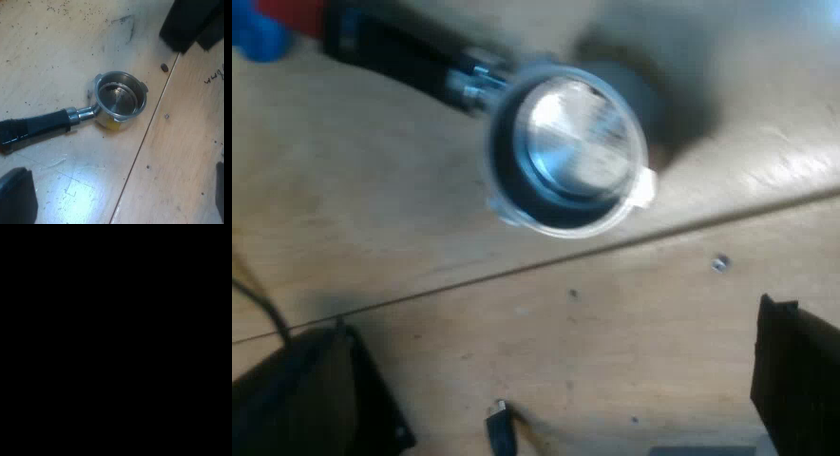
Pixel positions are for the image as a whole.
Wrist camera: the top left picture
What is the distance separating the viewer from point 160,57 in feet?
1.277

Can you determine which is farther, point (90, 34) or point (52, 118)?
point (90, 34)

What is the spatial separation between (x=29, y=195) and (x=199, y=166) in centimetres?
26.4

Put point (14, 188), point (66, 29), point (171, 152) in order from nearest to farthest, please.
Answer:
point (14, 188) → point (171, 152) → point (66, 29)

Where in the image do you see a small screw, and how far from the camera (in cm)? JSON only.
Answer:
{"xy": [166, 115], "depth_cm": 35.4}

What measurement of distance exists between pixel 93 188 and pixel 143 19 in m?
0.250

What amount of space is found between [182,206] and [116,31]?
0.783 ft

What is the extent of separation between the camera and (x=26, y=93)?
0.325 meters

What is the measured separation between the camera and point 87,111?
313mm

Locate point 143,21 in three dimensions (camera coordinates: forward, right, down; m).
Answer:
(0.409, 0.046, -0.129)

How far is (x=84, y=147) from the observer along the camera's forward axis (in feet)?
1.032

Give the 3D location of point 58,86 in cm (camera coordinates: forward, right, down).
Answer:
(33.7, -6.3, -3.0)

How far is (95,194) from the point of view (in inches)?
11.70

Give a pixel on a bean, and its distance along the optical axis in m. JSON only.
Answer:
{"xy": [164, 67], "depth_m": 0.383}

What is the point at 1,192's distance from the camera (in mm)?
94

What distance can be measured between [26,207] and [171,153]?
9.74 inches

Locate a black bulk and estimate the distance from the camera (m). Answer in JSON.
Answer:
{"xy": [198, 18], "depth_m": 0.198}

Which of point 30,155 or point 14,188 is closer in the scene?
point 14,188

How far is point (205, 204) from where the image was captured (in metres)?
0.318

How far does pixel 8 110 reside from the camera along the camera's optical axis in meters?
0.312
